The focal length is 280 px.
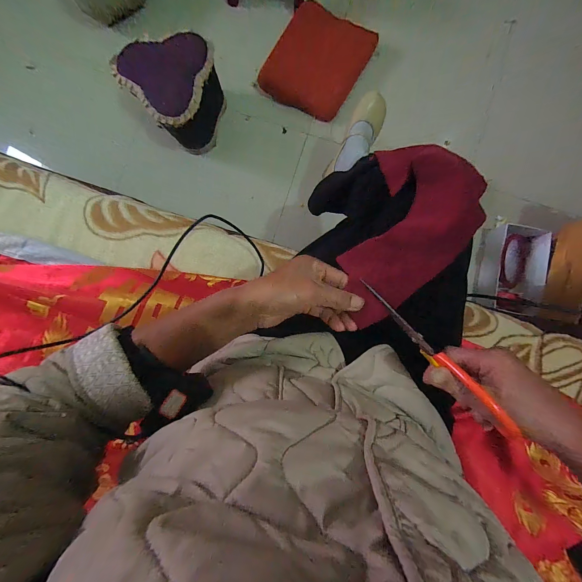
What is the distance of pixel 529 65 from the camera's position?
1202 mm

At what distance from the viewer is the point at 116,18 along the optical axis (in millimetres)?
1028

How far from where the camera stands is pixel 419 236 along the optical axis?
31.9 centimetres

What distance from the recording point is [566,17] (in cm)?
111.8

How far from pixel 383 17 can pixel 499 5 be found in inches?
16.32

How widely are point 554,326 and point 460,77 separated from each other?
1040mm

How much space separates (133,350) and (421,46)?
4.865 ft

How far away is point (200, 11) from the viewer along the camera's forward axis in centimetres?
101.6

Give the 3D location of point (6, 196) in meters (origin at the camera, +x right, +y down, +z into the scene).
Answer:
(-0.549, -0.183, 0.543)

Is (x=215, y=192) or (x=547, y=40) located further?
(x=547, y=40)

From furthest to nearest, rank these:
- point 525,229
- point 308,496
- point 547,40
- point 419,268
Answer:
1. point 547,40
2. point 525,229
3. point 419,268
4. point 308,496

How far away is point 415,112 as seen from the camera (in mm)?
1241

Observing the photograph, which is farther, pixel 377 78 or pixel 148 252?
pixel 377 78

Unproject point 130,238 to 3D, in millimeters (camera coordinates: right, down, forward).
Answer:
(-314, -102, 551)

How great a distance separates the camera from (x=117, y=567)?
9.3cm

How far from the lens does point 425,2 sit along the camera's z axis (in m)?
1.025

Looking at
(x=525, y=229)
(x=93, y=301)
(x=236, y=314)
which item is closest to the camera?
(x=236, y=314)

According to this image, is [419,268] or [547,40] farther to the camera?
[547,40]

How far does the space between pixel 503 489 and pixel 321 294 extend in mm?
482

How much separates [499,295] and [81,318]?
1.158 m

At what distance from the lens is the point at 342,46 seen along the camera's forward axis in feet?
3.105

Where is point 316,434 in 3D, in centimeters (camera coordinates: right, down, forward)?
(1.6, 8.7, 17.1)

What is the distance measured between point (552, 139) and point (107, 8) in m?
1.918
